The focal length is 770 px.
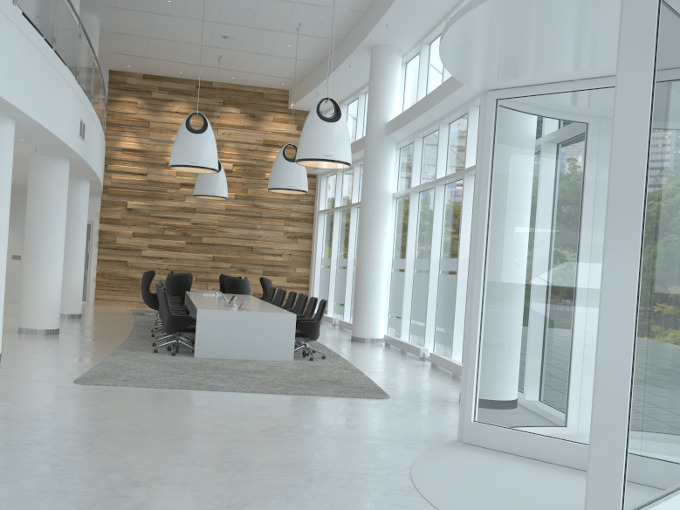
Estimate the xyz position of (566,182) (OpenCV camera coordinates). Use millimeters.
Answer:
(1854, -589, 6350)

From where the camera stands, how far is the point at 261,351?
38.5 ft

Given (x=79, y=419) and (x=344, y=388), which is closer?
(x=79, y=419)

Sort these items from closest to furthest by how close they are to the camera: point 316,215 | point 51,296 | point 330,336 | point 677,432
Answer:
point 677,432, point 51,296, point 330,336, point 316,215

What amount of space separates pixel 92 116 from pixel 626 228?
1263cm

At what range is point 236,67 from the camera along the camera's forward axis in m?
21.0

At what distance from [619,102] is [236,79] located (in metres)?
19.4

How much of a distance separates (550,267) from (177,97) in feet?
59.1

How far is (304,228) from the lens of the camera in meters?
23.3

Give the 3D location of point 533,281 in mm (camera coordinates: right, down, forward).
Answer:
(1629, 225, 6483)

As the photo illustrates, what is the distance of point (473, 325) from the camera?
6.80m

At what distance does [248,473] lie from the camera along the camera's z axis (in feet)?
17.5

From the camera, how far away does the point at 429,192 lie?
14.7m

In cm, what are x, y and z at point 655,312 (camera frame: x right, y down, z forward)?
(153, 28, 373)

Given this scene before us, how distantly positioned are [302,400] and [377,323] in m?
7.63

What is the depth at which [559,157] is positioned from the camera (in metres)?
6.40

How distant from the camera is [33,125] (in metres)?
10.4

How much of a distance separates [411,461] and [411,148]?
1092 cm

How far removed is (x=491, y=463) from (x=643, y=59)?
349 centimetres

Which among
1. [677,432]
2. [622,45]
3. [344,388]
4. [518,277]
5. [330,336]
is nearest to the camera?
[677,432]

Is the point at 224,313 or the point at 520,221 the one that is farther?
the point at 224,313

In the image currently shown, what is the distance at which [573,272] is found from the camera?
6.25 metres
